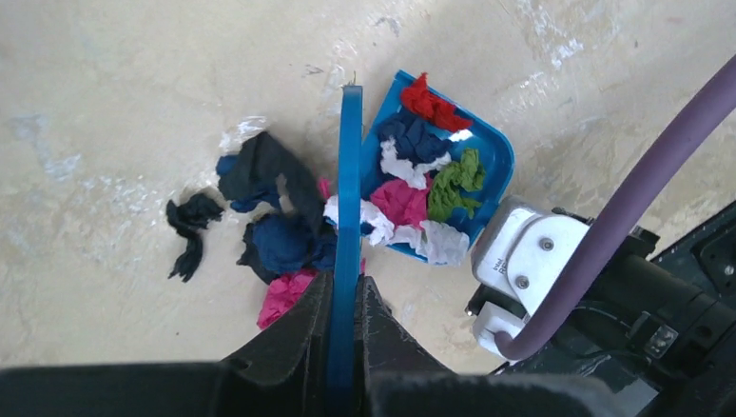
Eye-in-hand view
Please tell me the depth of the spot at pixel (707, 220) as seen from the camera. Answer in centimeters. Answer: ~40.1 centimeters
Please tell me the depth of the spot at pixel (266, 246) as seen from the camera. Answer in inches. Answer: ~12.7 inches
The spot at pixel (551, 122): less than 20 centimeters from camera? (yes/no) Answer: no
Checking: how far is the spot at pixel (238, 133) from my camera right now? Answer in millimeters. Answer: ~338 millimeters
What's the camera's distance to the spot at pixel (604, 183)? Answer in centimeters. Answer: ~38.0 centimeters
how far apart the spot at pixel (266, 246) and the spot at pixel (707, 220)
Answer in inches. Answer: ~16.7 inches
